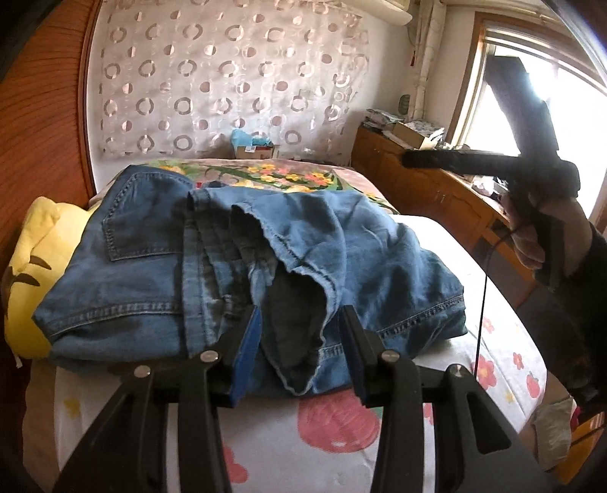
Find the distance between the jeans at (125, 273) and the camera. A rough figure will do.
About 16 cm.
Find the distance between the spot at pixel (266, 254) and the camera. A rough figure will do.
About 21 cm.
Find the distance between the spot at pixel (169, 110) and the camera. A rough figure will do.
About 132 cm.
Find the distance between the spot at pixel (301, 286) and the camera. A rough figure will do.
About 19 cm.
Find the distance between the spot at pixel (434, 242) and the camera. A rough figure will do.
About 41 cm.
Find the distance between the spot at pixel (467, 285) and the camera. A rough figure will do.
About 33 cm.
